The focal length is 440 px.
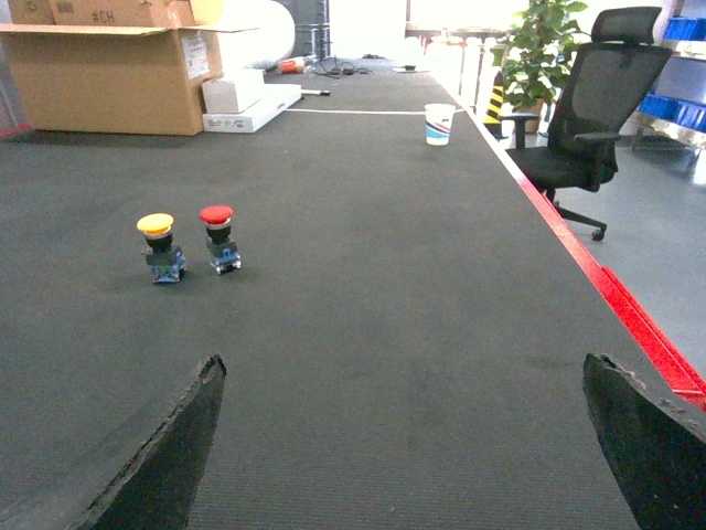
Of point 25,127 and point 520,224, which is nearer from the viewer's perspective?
point 520,224

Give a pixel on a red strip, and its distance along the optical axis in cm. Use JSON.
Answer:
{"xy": [640, 332], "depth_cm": 47.2}

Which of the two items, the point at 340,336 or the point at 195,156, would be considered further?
the point at 195,156

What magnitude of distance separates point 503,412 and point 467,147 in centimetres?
84.1

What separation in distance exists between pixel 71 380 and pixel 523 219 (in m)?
0.654

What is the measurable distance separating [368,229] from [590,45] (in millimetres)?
2277

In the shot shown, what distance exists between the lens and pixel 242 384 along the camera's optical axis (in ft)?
1.305

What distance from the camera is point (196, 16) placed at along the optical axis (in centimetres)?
123.4

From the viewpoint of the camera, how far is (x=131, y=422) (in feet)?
0.247

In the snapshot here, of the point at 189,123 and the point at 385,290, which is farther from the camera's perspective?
the point at 189,123

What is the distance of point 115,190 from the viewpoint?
0.821 m

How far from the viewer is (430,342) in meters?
0.451

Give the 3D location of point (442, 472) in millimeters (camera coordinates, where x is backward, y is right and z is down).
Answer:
(-325, 61, 144)

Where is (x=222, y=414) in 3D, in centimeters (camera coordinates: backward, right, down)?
(-36.9, -11.4, 11.5)

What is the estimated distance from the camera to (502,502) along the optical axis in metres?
0.306

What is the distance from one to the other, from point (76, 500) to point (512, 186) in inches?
35.44

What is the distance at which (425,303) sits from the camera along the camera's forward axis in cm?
51.3

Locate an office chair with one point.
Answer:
(585,123)

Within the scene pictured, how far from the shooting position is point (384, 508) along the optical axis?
30.2 centimetres
